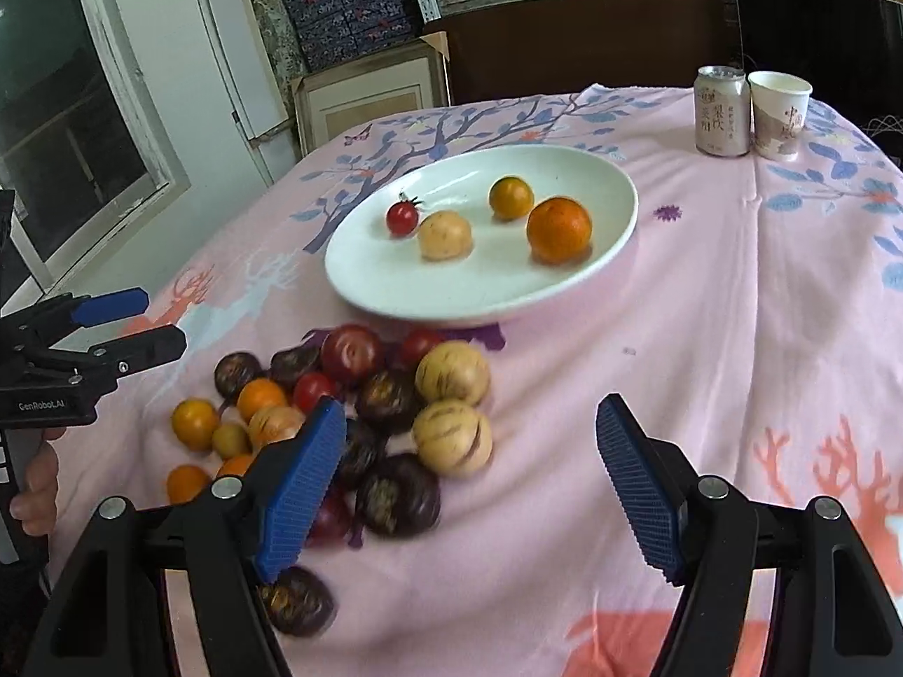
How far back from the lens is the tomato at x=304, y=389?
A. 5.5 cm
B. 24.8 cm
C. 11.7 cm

B.

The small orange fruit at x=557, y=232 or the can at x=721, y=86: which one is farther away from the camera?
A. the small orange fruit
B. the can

B.

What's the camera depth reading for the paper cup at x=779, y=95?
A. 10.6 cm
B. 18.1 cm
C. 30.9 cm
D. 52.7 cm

C.

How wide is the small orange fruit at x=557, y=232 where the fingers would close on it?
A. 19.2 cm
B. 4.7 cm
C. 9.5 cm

B.

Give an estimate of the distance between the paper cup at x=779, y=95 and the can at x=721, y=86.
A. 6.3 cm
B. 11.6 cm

A.

